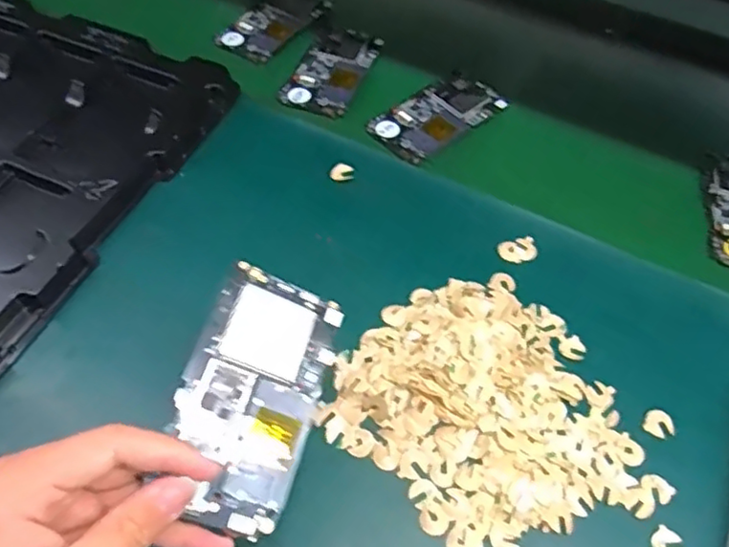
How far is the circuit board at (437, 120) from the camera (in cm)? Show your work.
Edge pixels: (385, 147), (489, 86)
Physical size ≈ 10.7 cm
Apparent size = √((489 − 385)² + (147 − 86)²) = 121 px
Focal length ≈ 620 px
Distance from the camera = focal length × physical size / apparent size = 620 × 10.7 / 121 = 54.8 cm
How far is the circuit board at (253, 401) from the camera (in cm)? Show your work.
Edge pixels: (285, 281), (203, 527)
Physical size ≈ 13.1 cm
Apparent size = √((285 − 203)² + (527 − 281)²) = 259 px
Distance from the camera = focal length × physical size / apparent size = 620 × 13.1 / 259 = 31.4 cm
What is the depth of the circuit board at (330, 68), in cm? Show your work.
Edge pixels: (353, 30), (306, 110)
Physical size ≈ 8.8 cm
Apparent size = √((353 − 306)² + (110 − 30)²) = 93 px
Distance from the camera = focal length × physical size / apparent size = 620 × 8.8 / 93 = 58.7 cm
